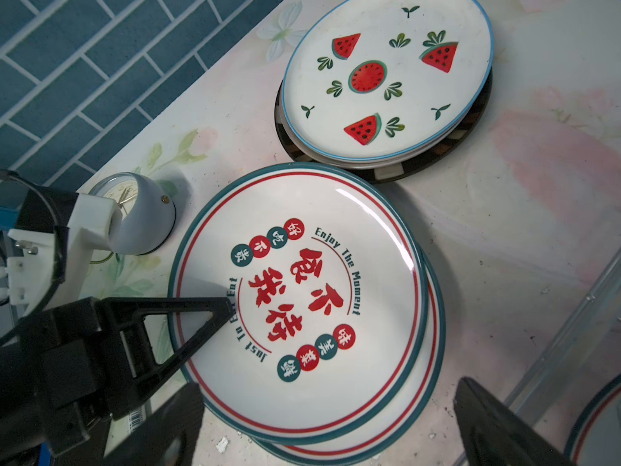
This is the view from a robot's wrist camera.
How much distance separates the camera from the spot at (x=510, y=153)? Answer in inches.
9.4 inches
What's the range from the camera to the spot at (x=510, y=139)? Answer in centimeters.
24.5 centimeters
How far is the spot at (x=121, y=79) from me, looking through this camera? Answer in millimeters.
420 millimeters
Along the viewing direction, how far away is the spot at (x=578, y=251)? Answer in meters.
0.196 meters
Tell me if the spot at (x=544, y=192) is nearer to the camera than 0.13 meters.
No
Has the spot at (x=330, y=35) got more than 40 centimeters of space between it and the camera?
No
